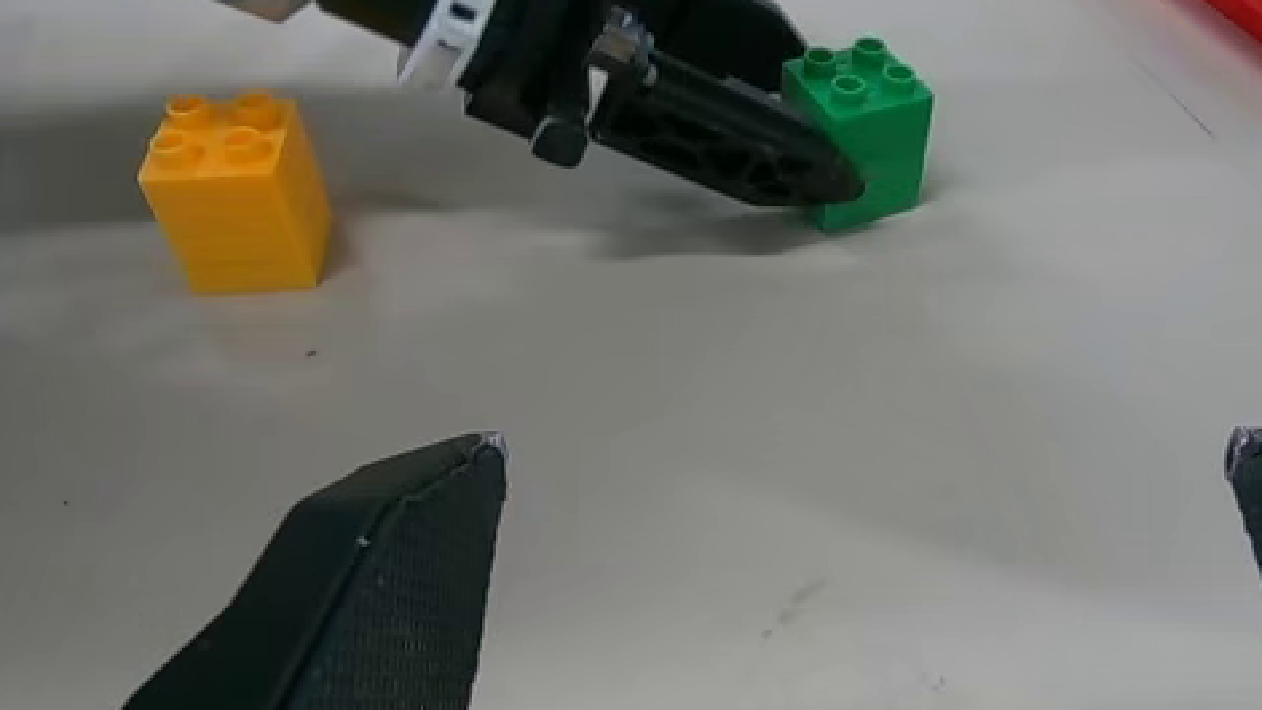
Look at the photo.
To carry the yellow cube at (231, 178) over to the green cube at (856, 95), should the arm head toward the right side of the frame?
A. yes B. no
A
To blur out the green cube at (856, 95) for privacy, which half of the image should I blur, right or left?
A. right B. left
A
